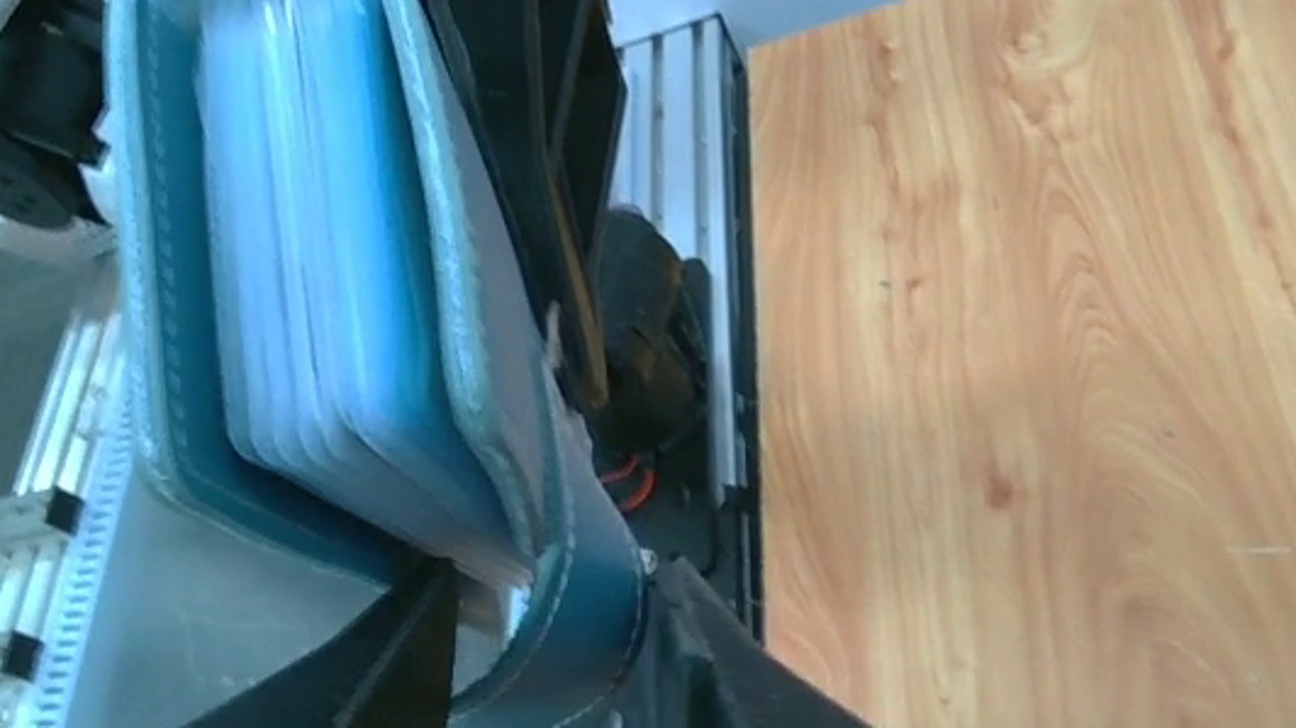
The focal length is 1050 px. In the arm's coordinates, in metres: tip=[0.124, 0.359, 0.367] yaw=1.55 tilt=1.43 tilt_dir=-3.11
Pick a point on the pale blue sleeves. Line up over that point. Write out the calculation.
Pale blue sleeves: at (305, 281)
Where the gripper would land: (557, 584)
Error right in the image ≈ 0.003 m
Error up in the image ≈ 0.005 m
Image right, in the arm's axes = (cos(yaw), sin(yaw)) = (cos(1.55), sin(1.55)) = (0.021, 1.000)
Image up, in the arm's axes = (-sin(yaw), cos(yaw)) = (-1.000, 0.021)
Move = error right × image right + error up × image up = 0.003 × (0.021, 1.000) + 0.005 × (-1.000, 0.021) = (-0.005, 0.003) m
Goal = tip + move = (0.124, 0.359) + (-0.005, 0.003) = (0.119, 0.362) m
Length of the move = √((-0.005)² + 0.003²) = 0.006 m
Lined up already (within 0.02 m)? 0.006 < 0.02, so yes
